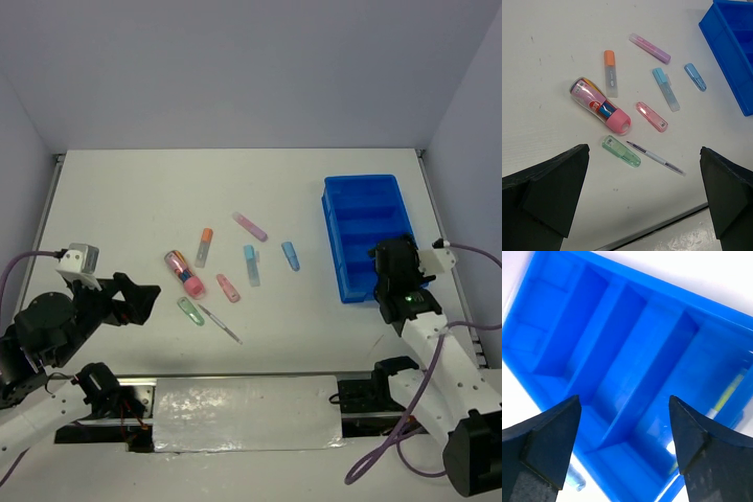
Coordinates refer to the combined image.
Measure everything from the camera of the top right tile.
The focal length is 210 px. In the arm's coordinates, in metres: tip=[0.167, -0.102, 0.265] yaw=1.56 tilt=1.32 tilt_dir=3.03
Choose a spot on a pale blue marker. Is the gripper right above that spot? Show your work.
Pale blue marker: at (665, 89)
Spot straight below the gripper: (595, 190)
Offset right in the image ≈ 0.136 m
Offset up in the image ≈ 0.239 m
Image right, in the arm's axes = (cos(yaw), sin(yaw)) = (cos(1.56), sin(1.56)) = (0.011, 1.000)
Image up, in the arm's axes = (-sin(yaw), cos(yaw)) = (-1.000, 0.011)
Move = offset right · image right + offset up · image up = 0.136 · (0.011, 1.000) + 0.239 · (-1.000, 0.011) = (-0.238, 0.139) m
New position = tip + move = (0.167, -0.102) + (-0.238, 0.139) = (-0.071, 0.037) m
Distance to move = √((-0.238)² + 0.139²) = 0.276 m
Lined up (within 0.02 m)? 0.276 ≥ 0.02, so no
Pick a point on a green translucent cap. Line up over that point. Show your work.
Green translucent cap: at (621, 150)
Spot straight below the gripper: (595, 190)
Offset right in the image ≈ 0.039 m
Offset up in the image ≈ 0.074 m
Image right, in the arm's axes = (cos(yaw), sin(yaw)) = (cos(1.56), sin(1.56)) = (0.011, 1.000)
Image up, in the arm's axes = (-sin(yaw), cos(yaw)) = (-1.000, 0.011)
Move = offset right · image right + offset up · image up = 0.039 · (0.011, 1.000) + 0.074 · (-1.000, 0.011) = (-0.074, 0.040) m
New position = tip + move = (0.167, -0.102) + (-0.074, 0.040) = (0.093, -0.062) m
Distance to move = √((-0.074)² + 0.040²) = 0.084 m
Lined up to begin with (within 0.02 m)? 0.084 ≥ 0.02, so no
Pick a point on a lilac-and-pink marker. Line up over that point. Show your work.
Lilac-and-pink marker: at (650, 48)
Spot straight below the gripper: (595, 190)
Offset right in the image ≈ 0.092 m
Offset up in the image ≈ 0.350 m
Image right, in the arm's axes = (cos(yaw), sin(yaw)) = (cos(1.56), sin(1.56)) = (0.011, 1.000)
Image up, in the arm's axes = (-sin(yaw), cos(yaw)) = (-1.000, 0.011)
Move = offset right · image right + offset up · image up = 0.092 · (0.011, 1.000) + 0.350 · (-1.000, 0.011) = (-0.349, 0.096) m
New position = tip + move = (0.167, -0.102) + (-0.349, 0.096) = (-0.182, -0.006) m
Distance to move = √((-0.349)² + 0.096²) = 0.362 m
Lined up to begin with (within 0.02 m)? 0.362 ≥ 0.02, so no
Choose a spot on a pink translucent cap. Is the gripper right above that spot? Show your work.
Pink translucent cap: at (651, 116)
Spot straight below the gripper: (595, 190)
Offset right in the image ≈ 0.101 m
Offset up in the image ≈ 0.159 m
Image right, in the arm's axes = (cos(yaw), sin(yaw)) = (cos(1.56), sin(1.56)) = (0.011, 1.000)
Image up, in the arm's axes = (-sin(yaw), cos(yaw)) = (-1.000, 0.011)
Move = offset right · image right + offset up · image up = 0.101 · (0.011, 1.000) + 0.159 · (-1.000, 0.011) = (-0.158, 0.103) m
New position = tip + move = (0.167, -0.102) + (-0.158, 0.103) = (0.009, 0.001) m
Distance to move = √((-0.158)² + 0.103²) = 0.189 m
Lined up (within 0.02 m)? 0.189 ≥ 0.02, so no
